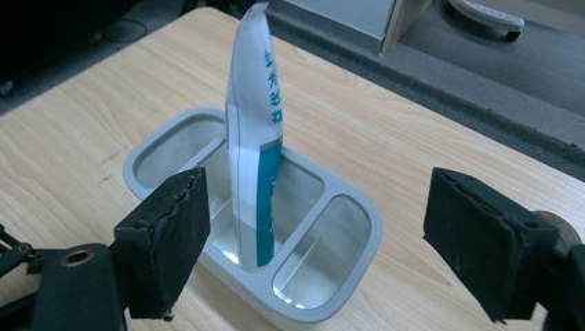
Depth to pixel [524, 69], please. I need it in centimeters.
around 135.3 centimeters

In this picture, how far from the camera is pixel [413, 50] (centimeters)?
around 141.5 centimeters

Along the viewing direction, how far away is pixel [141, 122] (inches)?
around 13.6 inches

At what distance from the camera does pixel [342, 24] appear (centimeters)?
around 141.0 centimeters

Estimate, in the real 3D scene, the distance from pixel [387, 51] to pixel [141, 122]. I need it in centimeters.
around 130.0 centimeters

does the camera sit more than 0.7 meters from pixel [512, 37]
yes

